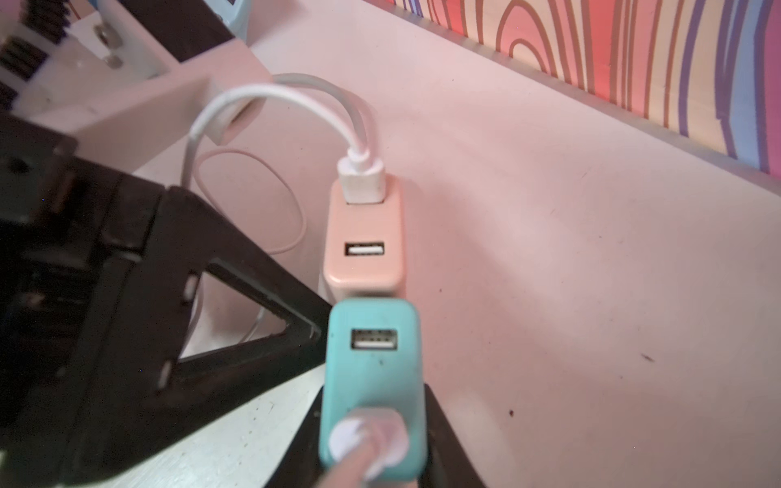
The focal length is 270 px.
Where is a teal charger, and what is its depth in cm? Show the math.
Position in the image: (372, 348)
Edge pixels: (323, 387), (424, 390)
Apparent span = √((424 − 323)² + (390 − 387)²) = 101 px
Real span ≈ 2.6 cm
Depth = focal length × real span ÷ apparent span = 270 × 2.6 ÷ 101 = 7.0 cm
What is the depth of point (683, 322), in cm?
13.0
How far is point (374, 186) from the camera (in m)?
0.090
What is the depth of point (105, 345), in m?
0.065
